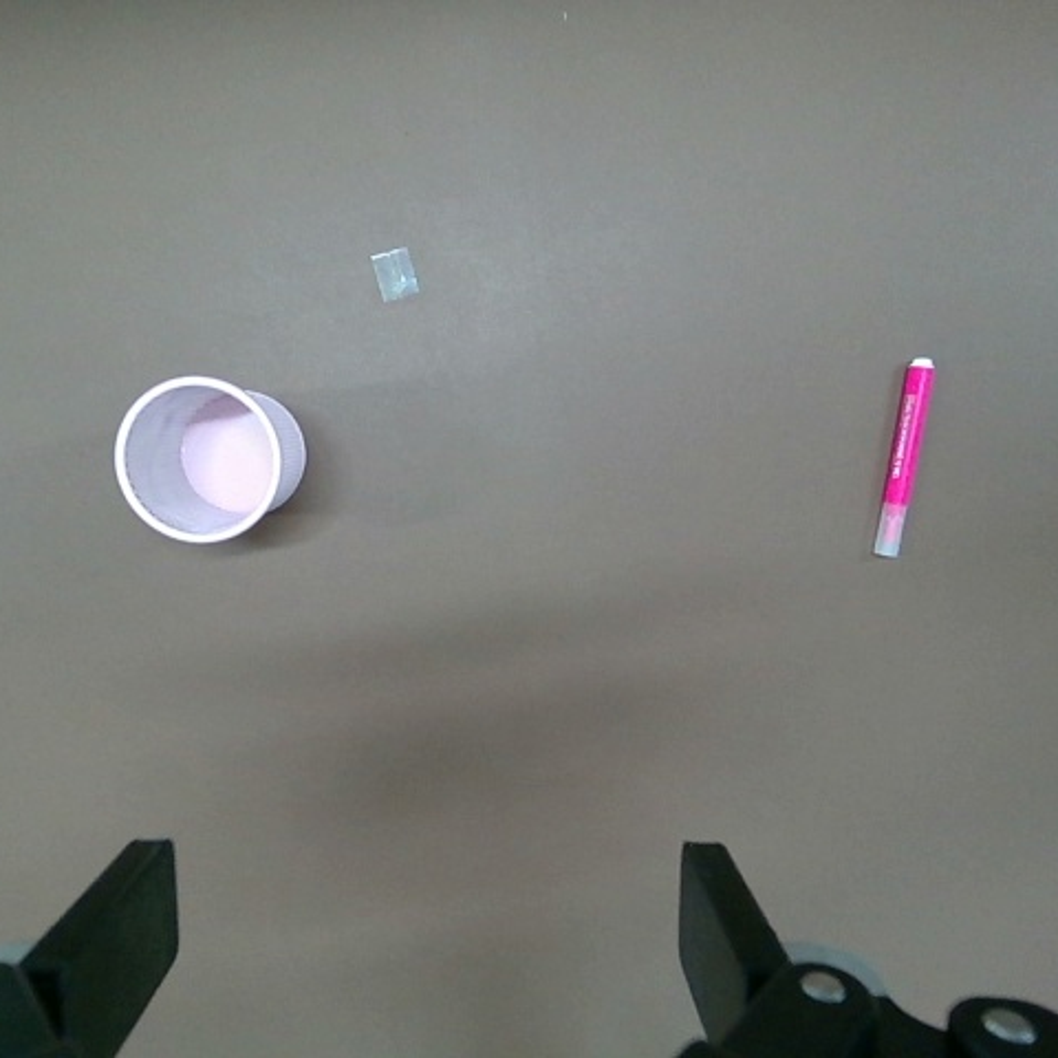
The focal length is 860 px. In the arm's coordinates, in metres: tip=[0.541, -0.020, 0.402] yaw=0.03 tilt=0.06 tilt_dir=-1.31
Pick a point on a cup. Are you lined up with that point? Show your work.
Cup: at (210, 452)
Where the gripper would land: (461, 541)
Error right in the picture ≈ -0.159 m
Error up in the picture ≈ 0.061 m
Picture right, in the arm's axes = (cos(yaw), sin(yaw)) = (cos(0.03), sin(0.03)) = (1.000, 0.030)
Picture up, in the arm's axes = (-sin(yaw), cos(yaw)) = (-0.030, 1.000)
Move = error right × picture right + error up × picture up = -0.159 × (1.000, 0.030) + 0.061 × (-0.030, 1.000) = (-0.161, 0.056) m
Goal = tip + move = (0.541, -0.020) + (-0.161, 0.056) = (0.380, 0.036) m
Distance to move = √((-0.161)² + 0.056²) = 0.170 m
Lined up (within 0.02 m)? 0.170 ≥ 0.02, so no
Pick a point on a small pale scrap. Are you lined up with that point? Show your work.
Small pale scrap: at (397, 281)
Where the gripper would land: (461, 541)
Error right in the picture ≈ -0.037 m
Error up in the picture ≈ 0.167 m
Picture right, in the arm's axes = (cos(yaw), sin(yaw)) = (cos(0.03), sin(0.03)) = (1.000, 0.030)
Picture up, in the arm's axes = (-sin(yaw), cos(yaw)) = (-0.030, 1.000)
Move = error right × picture right + error up × picture up = -0.037 × (1.000, 0.030) + 0.167 × (-0.030, 1.000) = (-0.042, 0.166) m
Goal = tip + move = (0.541, -0.020) + (-0.042, 0.166) = (0.499, 0.146) m
Distance to move = √((-0.042)² + 0.166²) = 0.171 m
Lined up (within 0.02 m)? 0.171 ≥ 0.02, so no
